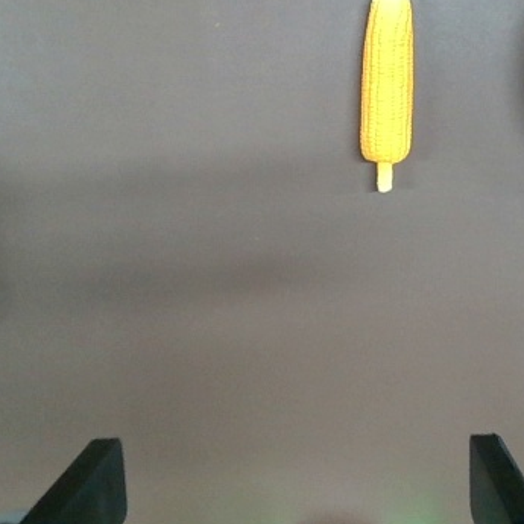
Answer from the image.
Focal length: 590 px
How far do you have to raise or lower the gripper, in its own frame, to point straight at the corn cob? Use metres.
Up by 0.175 m

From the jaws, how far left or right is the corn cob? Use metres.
Right by 0.061 m

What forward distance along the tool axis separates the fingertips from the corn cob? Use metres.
0.389 m

